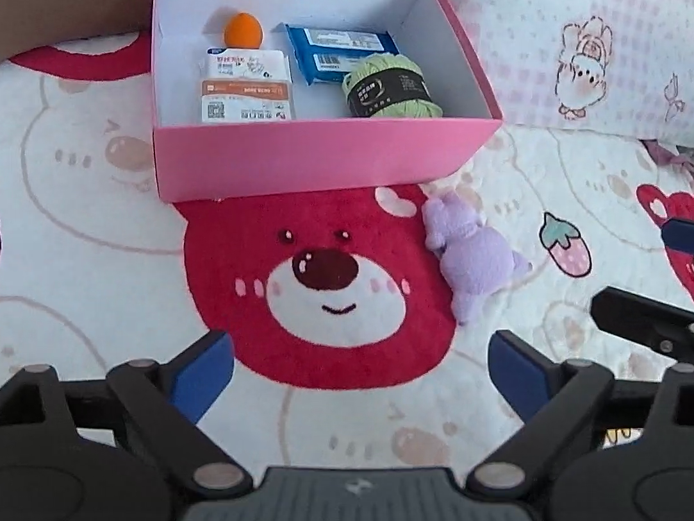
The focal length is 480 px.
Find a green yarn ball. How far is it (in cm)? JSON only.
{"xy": [393, 90], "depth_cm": 42.2}
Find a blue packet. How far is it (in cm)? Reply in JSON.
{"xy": [336, 51], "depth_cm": 48.3}
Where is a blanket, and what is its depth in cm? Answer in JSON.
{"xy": [31, 189], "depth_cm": 34.0}
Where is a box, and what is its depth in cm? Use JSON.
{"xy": [326, 163], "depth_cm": 38.9}
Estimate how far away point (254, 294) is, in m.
0.369
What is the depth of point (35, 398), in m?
0.077
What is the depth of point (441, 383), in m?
0.381
